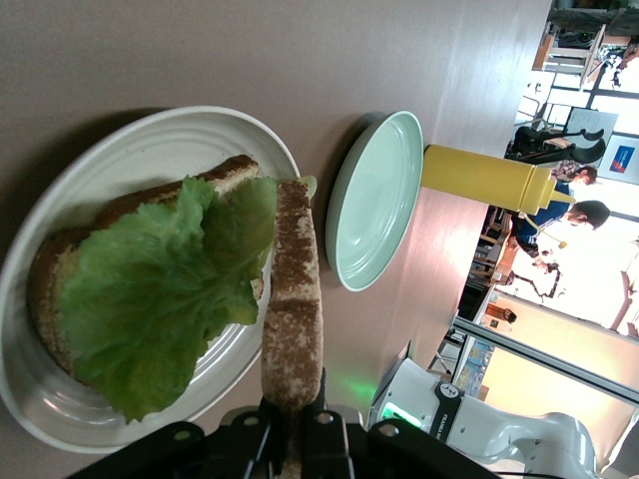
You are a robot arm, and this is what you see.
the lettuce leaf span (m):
0.145
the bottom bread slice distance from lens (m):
0.159
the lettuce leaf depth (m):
0.175
